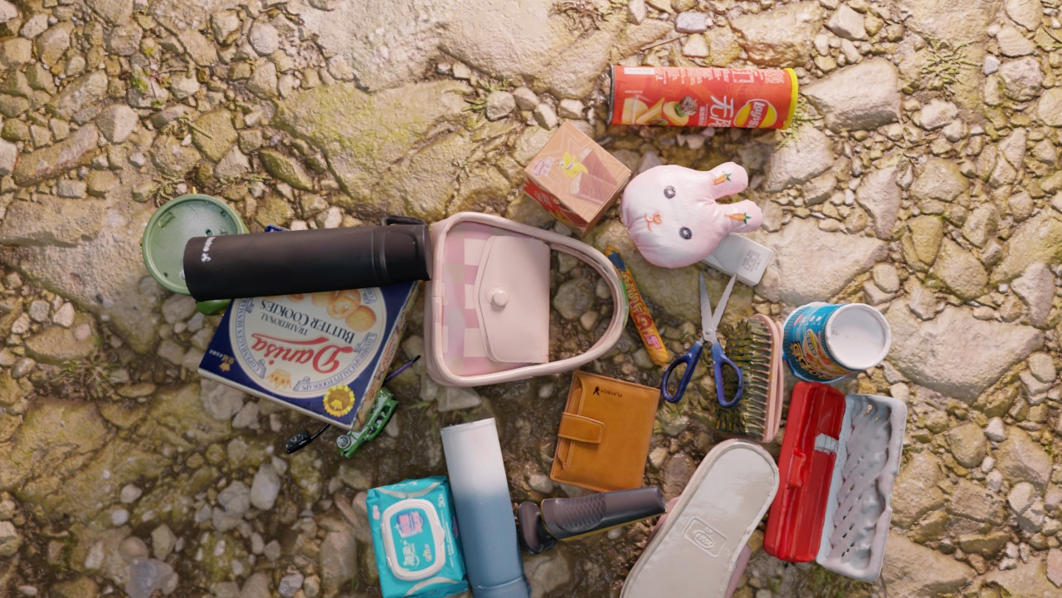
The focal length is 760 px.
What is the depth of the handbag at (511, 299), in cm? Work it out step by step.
Edges: (424, 300), (627, 300)
Real size parallel to the image plane ≈ 23.4 cm
Size in the image = 627 − 424 = 203 px
Distance from the camera = focal length × real size / size in the image = 760 × 23.4 / 203 = 87.6 cm
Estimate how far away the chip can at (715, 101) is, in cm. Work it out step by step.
Edges: (610, 96), (797, 98)
Real size parallel to the image plane ≈ 22.1 cm
Size in the image = √((797 − 610)² + (98 − 96)²) = 187 px
Distance from the camera = focal length × real size / size in the image = 760 × 22.1 / 187 = 89.8 cm
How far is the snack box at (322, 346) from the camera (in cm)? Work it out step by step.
Edges: (203, 355), (395, 355)
Real size parallel to the image plane ≈ 20.9 cm
Size in the image = 395 − 203 = 192 px
Distance from the camera = focal length × real size / size in the image = 760 × 20.9 / 192 = 82.7 cm
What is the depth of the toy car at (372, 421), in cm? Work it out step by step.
Edges: (393, 395), (341, 455)
Real size parallel to the image plane ≈ 9.1 cm
Size in the image = √((393 − 341)² + (455 − 395)²) = 79 px
Distance from the camera = focal length × real size / size in the image = 760 × 9.1 / 79 = 87.5 cm
